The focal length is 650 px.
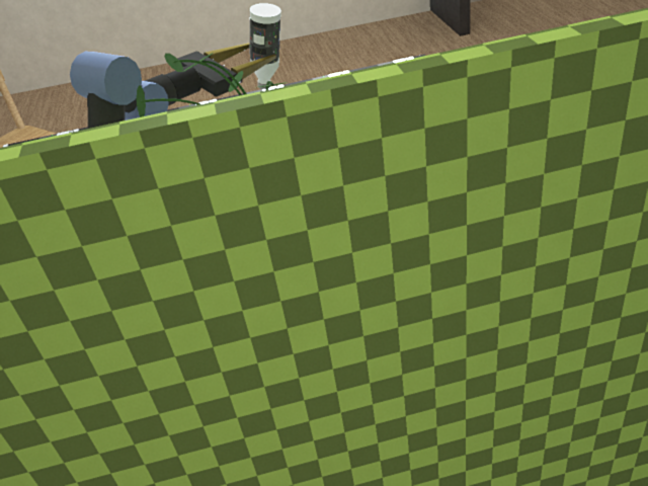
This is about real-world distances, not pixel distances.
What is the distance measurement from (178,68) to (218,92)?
360 millimetres

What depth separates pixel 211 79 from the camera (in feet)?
4.182

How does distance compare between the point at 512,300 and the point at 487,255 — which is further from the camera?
the point at 512,300

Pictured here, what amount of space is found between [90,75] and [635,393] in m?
0.902

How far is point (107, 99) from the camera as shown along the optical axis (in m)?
1.061

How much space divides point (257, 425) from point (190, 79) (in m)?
0.841

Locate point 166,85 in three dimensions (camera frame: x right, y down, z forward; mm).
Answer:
(-298, -298, 1235)

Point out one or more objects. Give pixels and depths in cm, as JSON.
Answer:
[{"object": "bottle", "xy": [264, 38], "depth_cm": 136.5}]

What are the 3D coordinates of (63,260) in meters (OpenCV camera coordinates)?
(-0.185, 0.013, 0.464)

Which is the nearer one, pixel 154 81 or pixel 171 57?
pixel 171 57

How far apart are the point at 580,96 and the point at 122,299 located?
372 millimetres

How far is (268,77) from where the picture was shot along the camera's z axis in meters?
1.442

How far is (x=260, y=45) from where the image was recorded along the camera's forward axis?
137.5 cm

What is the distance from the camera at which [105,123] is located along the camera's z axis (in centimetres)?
108.1

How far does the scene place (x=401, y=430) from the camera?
669 millimetres

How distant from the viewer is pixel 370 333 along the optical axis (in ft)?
1.886

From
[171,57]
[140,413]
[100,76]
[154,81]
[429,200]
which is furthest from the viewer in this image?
[154,81]

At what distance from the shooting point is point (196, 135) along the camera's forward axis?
16.92 inches
